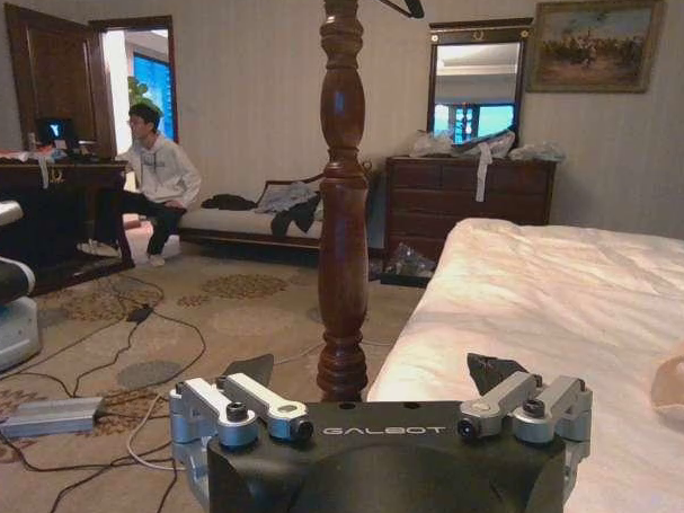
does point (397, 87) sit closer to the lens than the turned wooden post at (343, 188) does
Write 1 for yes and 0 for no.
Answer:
0
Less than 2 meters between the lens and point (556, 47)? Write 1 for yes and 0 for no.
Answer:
0
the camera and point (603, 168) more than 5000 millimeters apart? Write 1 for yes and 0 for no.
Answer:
0
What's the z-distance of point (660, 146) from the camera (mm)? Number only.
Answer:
3231
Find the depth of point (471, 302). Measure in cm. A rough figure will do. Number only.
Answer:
78
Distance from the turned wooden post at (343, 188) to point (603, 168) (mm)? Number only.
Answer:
3303
